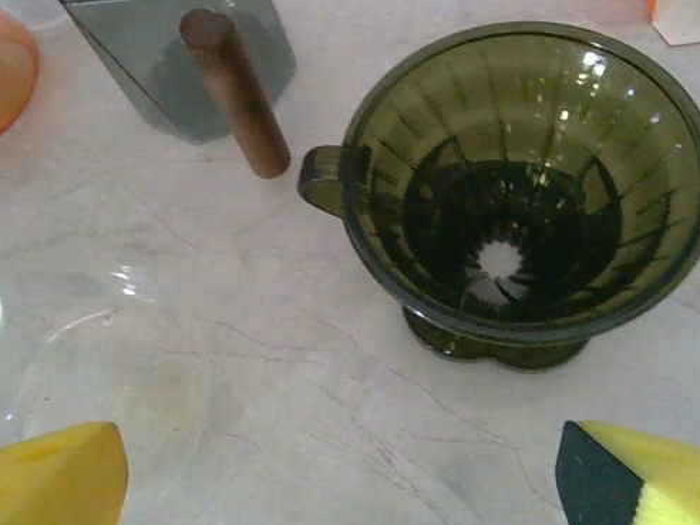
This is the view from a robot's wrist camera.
gripper axis vs the grey cup: inside 4.2 cm? Answer: Nope
from the fingertips, is the dripper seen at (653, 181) under 6 cm away Answer: Nope
